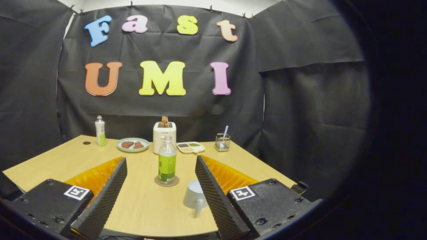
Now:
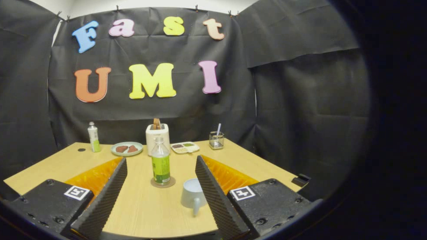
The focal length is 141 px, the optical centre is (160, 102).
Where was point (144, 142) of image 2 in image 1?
[150, 139]
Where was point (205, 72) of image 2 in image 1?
[216, 73]
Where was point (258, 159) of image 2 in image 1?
[261, 164]
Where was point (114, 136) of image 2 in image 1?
[121, 131]
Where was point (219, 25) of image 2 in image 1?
[232, 27]
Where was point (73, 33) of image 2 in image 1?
[86, 26]
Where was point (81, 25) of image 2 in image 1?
[94, 18]
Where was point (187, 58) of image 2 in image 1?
[199, 58]
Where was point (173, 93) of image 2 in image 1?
[183, 92]
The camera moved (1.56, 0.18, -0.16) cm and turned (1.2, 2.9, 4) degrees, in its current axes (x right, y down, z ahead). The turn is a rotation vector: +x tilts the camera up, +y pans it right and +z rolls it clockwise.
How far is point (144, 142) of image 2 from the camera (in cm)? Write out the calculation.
In image 1: (150, 139)
Lens distortion: too large to triangulate
Depth ~ 99.4 cm
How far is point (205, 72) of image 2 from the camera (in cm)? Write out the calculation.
In image 1: (216, 73)
Lens distortion: too large to triangulate
Depth ~ 104.9 cm
